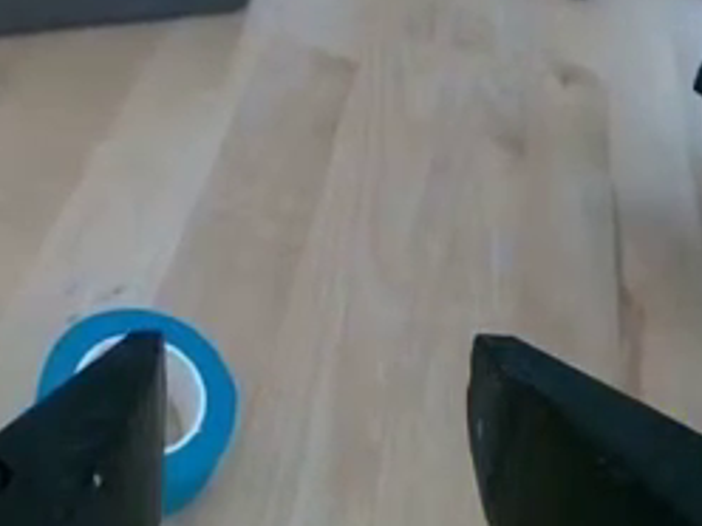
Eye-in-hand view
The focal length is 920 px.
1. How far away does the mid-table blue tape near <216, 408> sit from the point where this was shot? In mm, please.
Roughly 287mm
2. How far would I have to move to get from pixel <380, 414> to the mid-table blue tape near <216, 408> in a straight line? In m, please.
Roughly 0.07m
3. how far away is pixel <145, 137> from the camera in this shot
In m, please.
Roughly 0.38m
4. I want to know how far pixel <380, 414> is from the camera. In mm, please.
Roughly 339mm
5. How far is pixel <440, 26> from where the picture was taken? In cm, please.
Roughly 52cm
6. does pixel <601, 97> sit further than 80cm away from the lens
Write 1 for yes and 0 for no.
0
